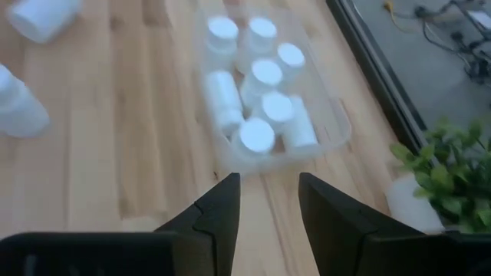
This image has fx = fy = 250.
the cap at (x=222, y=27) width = 3.5 centimetres.
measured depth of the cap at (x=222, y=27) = 28.8 centimetres.
